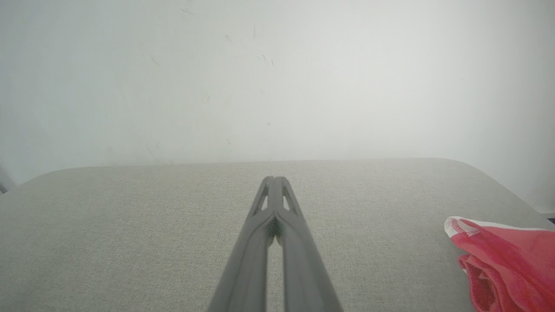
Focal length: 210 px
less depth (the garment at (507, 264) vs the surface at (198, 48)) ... the garment at (507, 264)
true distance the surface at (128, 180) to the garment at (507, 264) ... 0.606 metres
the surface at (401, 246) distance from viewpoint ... 0.245 metres
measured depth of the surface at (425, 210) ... 0.298 metres
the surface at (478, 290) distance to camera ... 0.192 metres
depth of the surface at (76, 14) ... 0.499 metres
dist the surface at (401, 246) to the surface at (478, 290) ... 0.074 metres
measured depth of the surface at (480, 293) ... 0.190 metres
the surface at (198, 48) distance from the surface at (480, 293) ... 0.653 metres
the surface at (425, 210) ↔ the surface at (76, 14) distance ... 0.855 metres
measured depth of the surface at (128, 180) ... 0.461 metres
